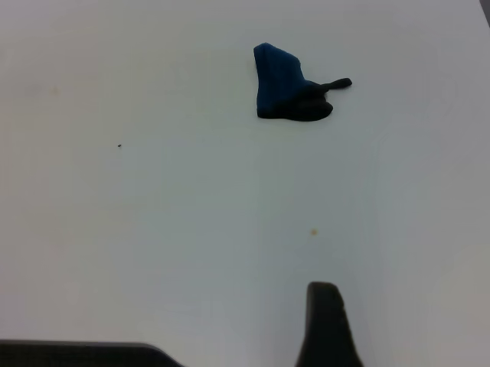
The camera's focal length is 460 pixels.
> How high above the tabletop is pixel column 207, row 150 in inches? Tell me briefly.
Pixel column 207, row 150 is 0.0 inches above the tabletop.
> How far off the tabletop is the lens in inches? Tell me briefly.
The lens's height over the tabletop is 18.4 inches.
